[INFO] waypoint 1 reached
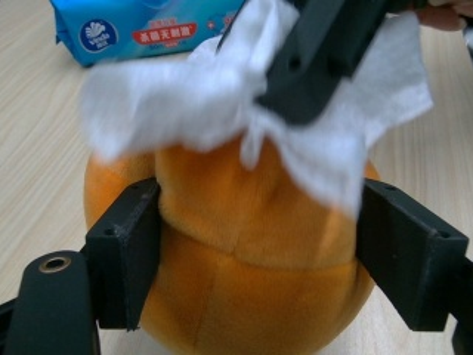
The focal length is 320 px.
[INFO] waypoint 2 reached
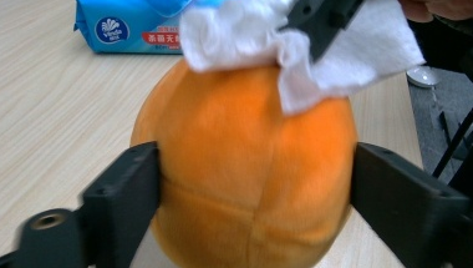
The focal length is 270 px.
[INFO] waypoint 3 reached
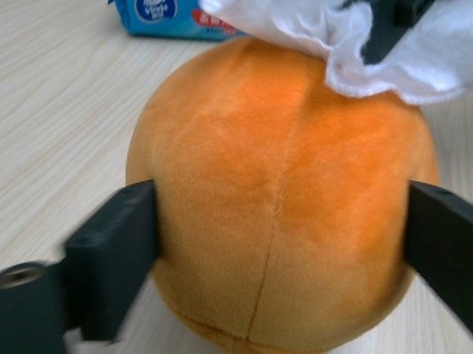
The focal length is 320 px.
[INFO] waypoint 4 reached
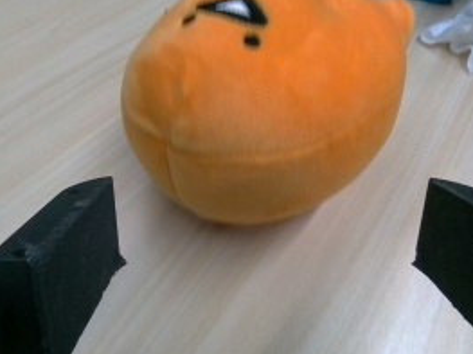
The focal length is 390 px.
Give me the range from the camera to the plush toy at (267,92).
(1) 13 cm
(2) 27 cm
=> 1
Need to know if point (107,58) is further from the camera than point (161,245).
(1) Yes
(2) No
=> 1
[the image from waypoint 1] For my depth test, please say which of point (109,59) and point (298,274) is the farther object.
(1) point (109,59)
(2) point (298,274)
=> 1
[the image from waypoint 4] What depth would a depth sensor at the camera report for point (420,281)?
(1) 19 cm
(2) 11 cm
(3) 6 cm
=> 1
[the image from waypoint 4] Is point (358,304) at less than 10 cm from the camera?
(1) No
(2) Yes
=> 1
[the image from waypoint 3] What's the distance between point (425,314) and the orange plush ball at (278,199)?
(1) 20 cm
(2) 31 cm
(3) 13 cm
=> 3
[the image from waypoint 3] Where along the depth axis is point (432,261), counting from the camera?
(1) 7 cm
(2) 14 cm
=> 1
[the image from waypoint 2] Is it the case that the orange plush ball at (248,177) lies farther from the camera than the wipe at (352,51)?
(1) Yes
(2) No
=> 2
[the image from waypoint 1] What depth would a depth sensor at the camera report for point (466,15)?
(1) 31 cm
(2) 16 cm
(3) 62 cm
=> 2
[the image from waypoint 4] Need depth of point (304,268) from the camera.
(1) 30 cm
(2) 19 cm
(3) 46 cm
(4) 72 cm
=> 2
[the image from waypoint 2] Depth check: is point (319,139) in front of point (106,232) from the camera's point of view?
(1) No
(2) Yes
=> 1
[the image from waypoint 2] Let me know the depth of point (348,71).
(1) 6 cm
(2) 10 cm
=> 2
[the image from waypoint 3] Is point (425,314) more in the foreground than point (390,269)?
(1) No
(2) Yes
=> 1
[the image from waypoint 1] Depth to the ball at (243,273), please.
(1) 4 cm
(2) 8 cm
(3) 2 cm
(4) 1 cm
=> 2
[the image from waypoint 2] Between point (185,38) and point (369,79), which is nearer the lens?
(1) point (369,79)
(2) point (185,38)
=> 2
